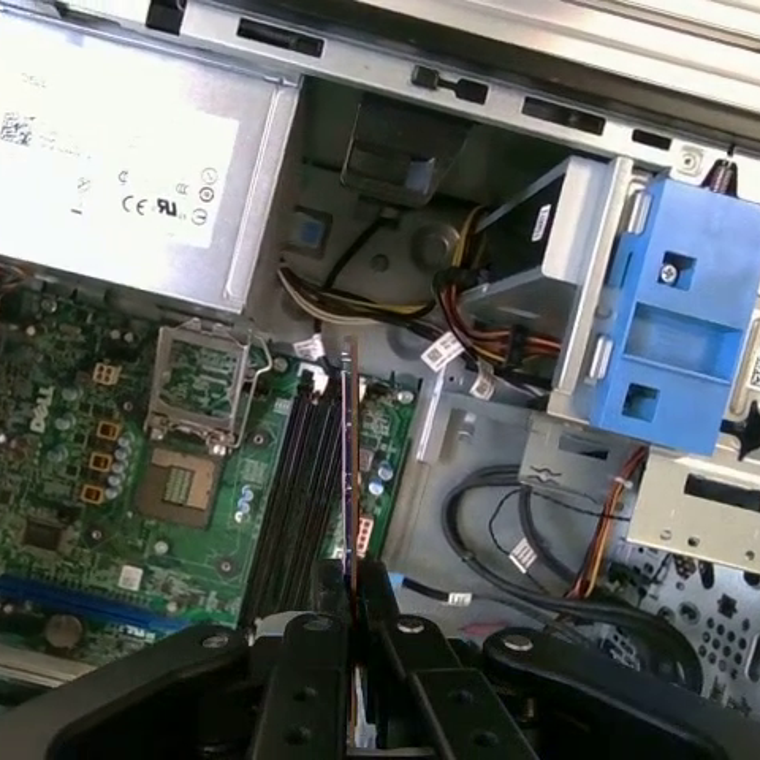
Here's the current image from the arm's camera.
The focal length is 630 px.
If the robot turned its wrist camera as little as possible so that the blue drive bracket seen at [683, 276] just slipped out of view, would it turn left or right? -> left
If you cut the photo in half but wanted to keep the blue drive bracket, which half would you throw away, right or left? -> left
